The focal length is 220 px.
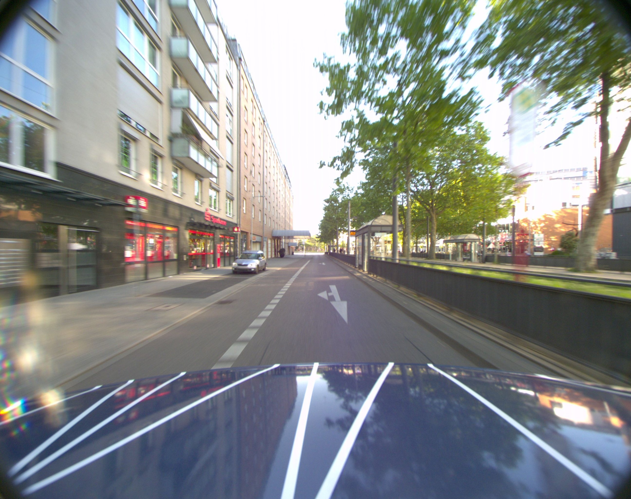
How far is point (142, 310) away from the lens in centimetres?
630

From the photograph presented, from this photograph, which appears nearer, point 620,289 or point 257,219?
point 620,289

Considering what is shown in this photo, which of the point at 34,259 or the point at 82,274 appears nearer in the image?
the point at 34,259

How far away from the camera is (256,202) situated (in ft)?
103

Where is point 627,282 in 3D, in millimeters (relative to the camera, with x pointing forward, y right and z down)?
(9056, 12709, 1227)

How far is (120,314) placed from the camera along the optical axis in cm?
588

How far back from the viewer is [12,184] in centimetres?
529

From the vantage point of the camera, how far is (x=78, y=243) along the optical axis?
8.91 m

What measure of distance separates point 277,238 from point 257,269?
109ft

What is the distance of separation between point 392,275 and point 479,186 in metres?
25.5

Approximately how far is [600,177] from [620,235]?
30963 mm

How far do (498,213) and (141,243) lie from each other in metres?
27.6

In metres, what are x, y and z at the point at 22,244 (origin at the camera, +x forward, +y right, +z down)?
(6.23, -8.26, -0.22)

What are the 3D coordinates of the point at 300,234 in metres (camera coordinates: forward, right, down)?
(43.30, -3.25, -3.45)

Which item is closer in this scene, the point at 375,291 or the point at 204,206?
the point at 375,291

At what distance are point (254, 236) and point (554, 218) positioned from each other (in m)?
71.3

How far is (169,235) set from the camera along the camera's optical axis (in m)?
13.4

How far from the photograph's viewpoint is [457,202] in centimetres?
3063

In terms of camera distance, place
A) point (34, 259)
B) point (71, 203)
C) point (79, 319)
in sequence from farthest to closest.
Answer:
point (71, 203), point (34, 259), point (79, 319)

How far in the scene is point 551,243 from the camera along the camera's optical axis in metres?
54.6

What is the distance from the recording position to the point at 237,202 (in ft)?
76.8

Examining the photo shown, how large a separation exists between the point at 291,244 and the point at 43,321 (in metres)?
65.5

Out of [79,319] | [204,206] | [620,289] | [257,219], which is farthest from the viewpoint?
[257,219]
